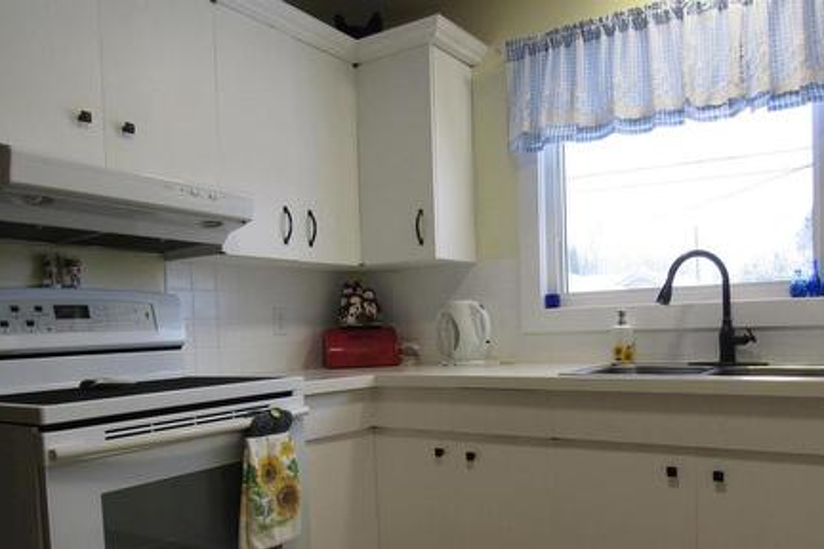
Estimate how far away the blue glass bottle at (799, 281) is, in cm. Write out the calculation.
Edges: (798, 269), (798, 297)
Real size ≈ 8.9 cm
Apparent size = 297 - 269 = 28 px
Focal length ≈ 680 px
Depth = focal length × real size / apparent size = 680 × 8.9 / 28 = 216.1 cm
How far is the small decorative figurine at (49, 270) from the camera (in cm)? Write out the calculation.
Edges: (48, 253), (50, 287)
Real size ≈ 9.5 cm
Apparent size = √((50 - 48)² + (287 - 253)²) = 34 px
Depth = focal length × real size / apparent size = 680 × 9.5 / 34 = 190.0 cm
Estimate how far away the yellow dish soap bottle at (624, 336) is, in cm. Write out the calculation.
Edges: (623, 309), (623, 364)
Real size ≈ 18.5 cm
Apparent size = 364 - 309 = 55 px
Depth = focal length × real size / apparent size = 680 × 18.5 / 55 = 228.7 cm
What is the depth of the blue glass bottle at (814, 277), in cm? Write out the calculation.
Edges: (814, 258), (813, 296)
Real size ≈ 12.0 cm
Apparent size = √((814 - 813)² + (296 - 258)²) = 38 px
Depth = focal length × real size / apparent size = 680 × 12.0 / 38 = 214.7 cm
